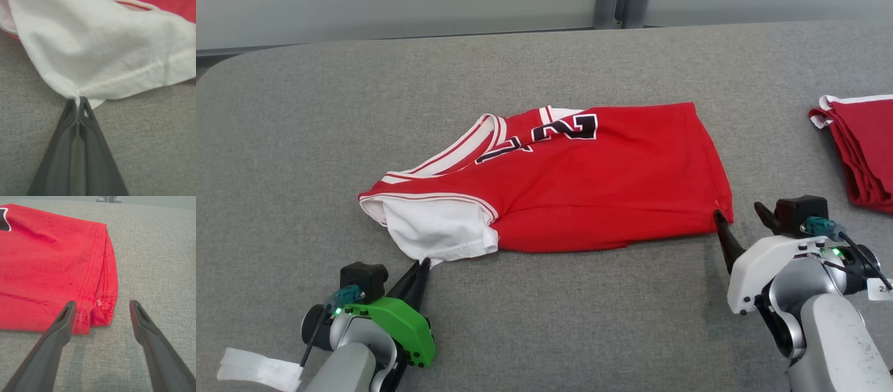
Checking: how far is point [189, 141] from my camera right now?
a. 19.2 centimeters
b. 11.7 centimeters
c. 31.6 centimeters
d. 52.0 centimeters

b.

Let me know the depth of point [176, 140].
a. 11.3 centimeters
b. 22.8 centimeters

a.

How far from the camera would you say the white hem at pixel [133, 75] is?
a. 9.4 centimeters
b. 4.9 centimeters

a.

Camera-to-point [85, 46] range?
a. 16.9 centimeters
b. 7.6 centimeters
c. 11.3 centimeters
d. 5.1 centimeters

b.

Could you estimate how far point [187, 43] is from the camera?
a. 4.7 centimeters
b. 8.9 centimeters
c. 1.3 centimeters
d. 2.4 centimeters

b.

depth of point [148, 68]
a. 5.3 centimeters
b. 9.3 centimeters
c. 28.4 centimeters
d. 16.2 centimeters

b.

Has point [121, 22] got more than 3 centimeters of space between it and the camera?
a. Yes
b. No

a.

